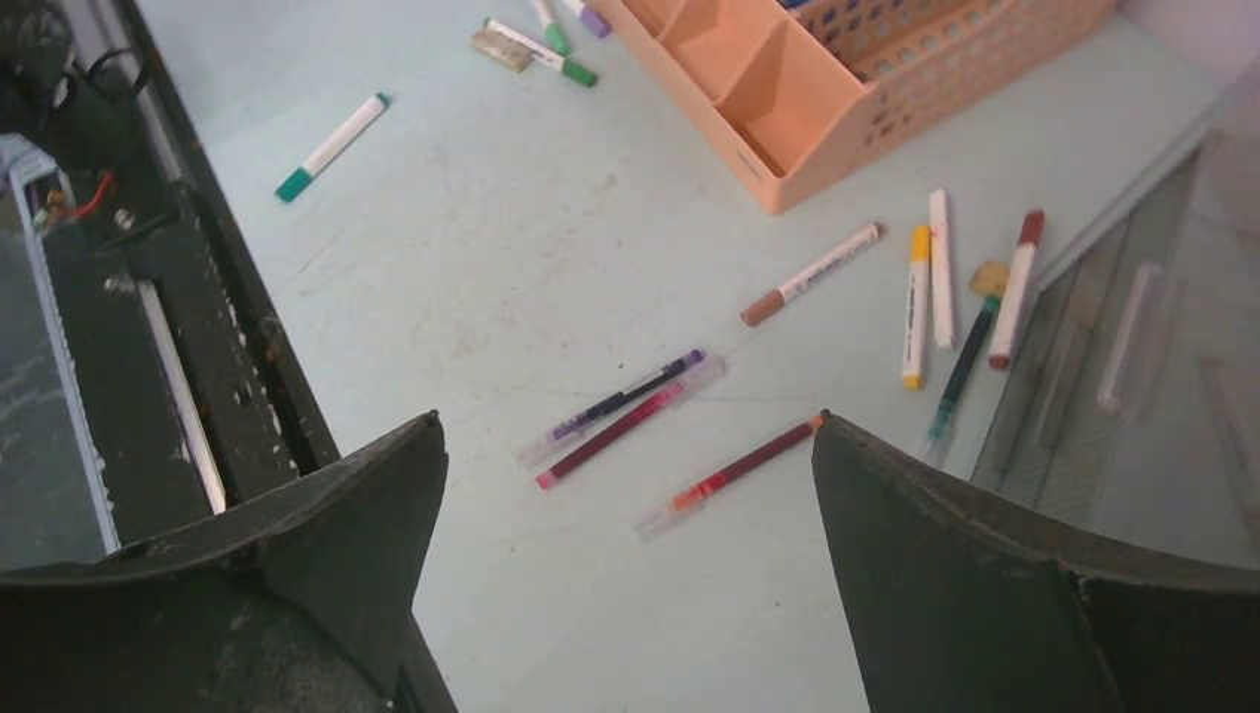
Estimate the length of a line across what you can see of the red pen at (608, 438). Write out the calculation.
True size ≈ 14.6 cm
Opposite edges: (539, 486), (721, 360)
Size in the image = √((721 − 539)² + (486 − 360)²) = 221 px
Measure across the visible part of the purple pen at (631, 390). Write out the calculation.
True size ≈ 14.2 cm
Opposite edges: (517, 463), (698, 349)
Size in the image = √((698 − 517)² + (463 − 349)²) = 214 px
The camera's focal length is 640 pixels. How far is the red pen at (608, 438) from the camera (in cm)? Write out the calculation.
Distance from the camera = focal length × true size ÷ size in the image = 640 × 14.6 ÷ 221 = 42.3 cm
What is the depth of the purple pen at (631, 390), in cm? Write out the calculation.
Distance from the camera = focal length × true size ÷ size in the image = 640 × 14.2 ÷ 214 = 42.5 cm
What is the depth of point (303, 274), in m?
0.49
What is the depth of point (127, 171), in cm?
52.9
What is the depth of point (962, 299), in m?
0.44
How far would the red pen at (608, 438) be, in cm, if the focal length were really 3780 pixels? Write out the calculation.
Distance from the camera = focal length × true size ÷ size in the image = 3780 × 14.6 ÷ 221 = 249.7 cm
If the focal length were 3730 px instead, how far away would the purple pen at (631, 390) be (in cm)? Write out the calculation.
Distance from the camera = focal length × true size ÷ size in the image = 3730 × 14.2 ÷ 214 = 247.5 cm
